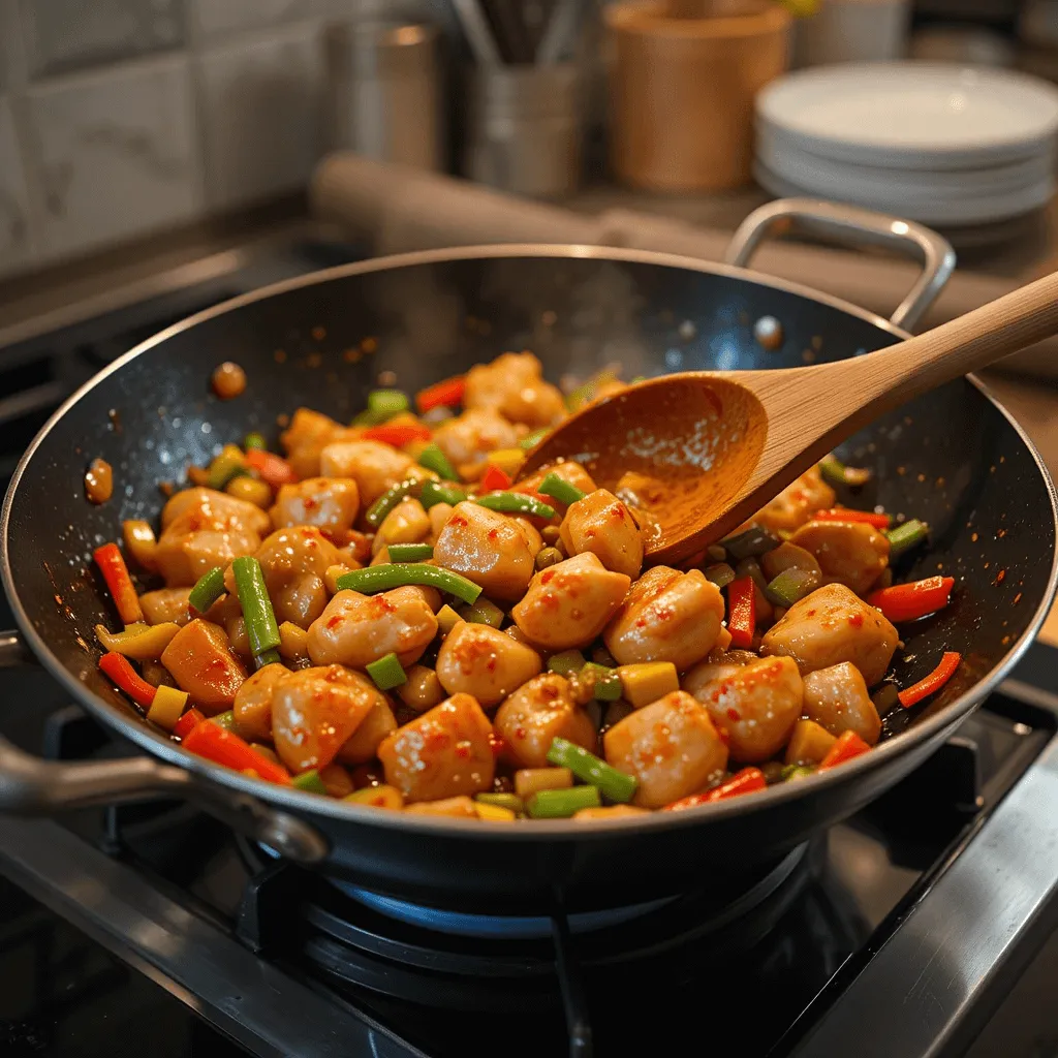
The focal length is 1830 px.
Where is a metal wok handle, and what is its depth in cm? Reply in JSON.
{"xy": [854, 232], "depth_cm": 72.9}
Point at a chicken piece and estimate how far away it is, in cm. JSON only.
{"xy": [834, 633], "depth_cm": 62.3}
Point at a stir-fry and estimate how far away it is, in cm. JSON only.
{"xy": [501, 620], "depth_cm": 64.1}
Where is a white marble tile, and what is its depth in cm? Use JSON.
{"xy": [115, 155], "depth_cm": 88.1}
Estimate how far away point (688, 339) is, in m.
0.79
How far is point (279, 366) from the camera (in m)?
0.77
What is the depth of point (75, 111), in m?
0.85
